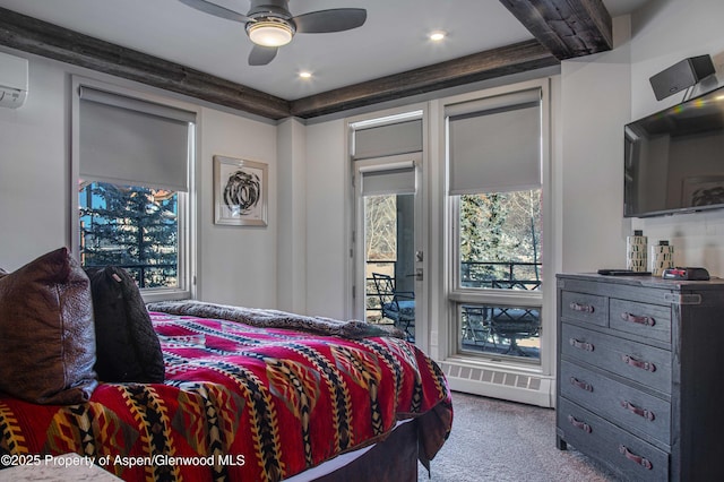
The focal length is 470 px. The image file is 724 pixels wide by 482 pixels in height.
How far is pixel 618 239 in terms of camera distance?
2912 millimetres

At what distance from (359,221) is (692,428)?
3084mm

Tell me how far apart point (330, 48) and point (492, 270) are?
2126mm

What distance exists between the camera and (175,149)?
3951 millimetres

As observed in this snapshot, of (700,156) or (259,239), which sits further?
(259,239)

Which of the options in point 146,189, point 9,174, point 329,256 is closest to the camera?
point 9,174

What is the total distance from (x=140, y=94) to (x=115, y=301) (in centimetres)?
287

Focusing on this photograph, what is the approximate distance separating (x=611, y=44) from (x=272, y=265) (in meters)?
3.38

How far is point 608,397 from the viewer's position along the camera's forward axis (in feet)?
7.53

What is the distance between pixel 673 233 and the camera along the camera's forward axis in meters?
2.54

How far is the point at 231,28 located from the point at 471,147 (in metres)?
1.99

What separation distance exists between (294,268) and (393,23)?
2.51 m

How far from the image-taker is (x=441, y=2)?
2.75 meters

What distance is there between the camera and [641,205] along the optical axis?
102 inches

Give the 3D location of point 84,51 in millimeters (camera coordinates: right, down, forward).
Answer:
(-1858, -1268, 3143)

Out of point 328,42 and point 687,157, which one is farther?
point 328,42

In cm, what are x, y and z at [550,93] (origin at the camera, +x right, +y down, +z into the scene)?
(138, -108, 343)

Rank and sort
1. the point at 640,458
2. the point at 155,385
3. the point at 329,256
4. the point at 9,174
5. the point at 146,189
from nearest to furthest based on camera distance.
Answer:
the point at 155,385
the point at 640,458
the point at 9,174
the point at 146,189
the point at 329,256

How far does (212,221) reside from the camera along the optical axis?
417 centimetres

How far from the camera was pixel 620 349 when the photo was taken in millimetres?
2227

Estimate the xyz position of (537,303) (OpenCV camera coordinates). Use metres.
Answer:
(1.34, 0.48, 3.58)

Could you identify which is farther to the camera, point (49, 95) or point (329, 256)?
point (329, 256)

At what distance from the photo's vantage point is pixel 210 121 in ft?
13.7
